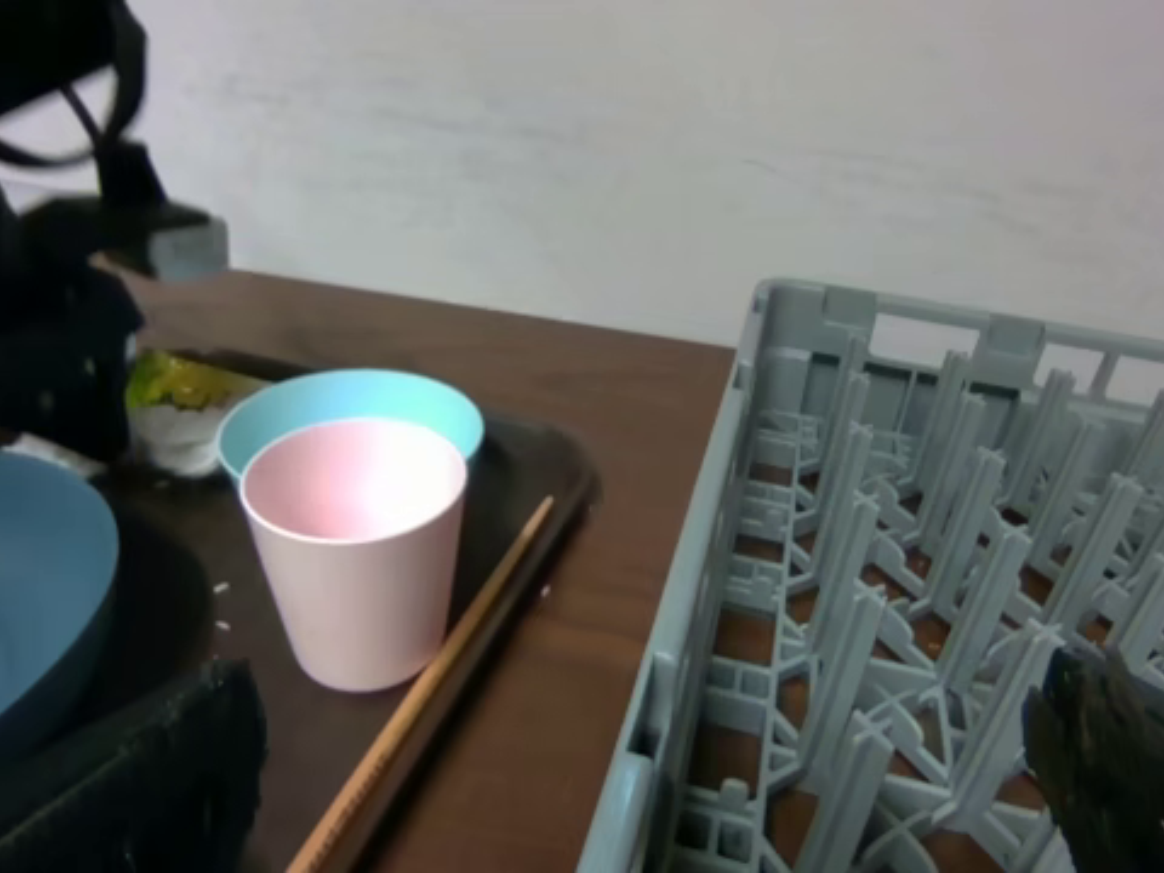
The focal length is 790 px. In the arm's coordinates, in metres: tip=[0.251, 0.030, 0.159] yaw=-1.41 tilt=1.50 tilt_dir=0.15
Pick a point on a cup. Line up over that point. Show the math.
Cup: pixel (362, 546)
Where the gripper would land: below the picture
Offset right in the picture ≈ -0.077 m
Offset up in the picture ≈ 0.126 m
Picture right, in the arm's axes = (cos(yaw), sin(yaw)) = (cos(-1.41), sin(-1.41)) = (0.160, -0.987)
Picture up, in the arm's axes = (-sin(yaw), cos(yaw)) = (0.987, 0.160)
Move = offset right × picture right + offset up × picture up = -0.077 × (0.160, -0.987) + 0.126 × (0.987, 0.160) = (0.112, 0.096) m
New position = tip + move = (0.251, 0.030) + (0.112, 0.096) = (0.363, 0.126) m
Distance to move = √(0.112² + 0.096²) = 0.148 m
Lined up before moving (within 0.02 m)? 0.148 ≥ 0.02, so no
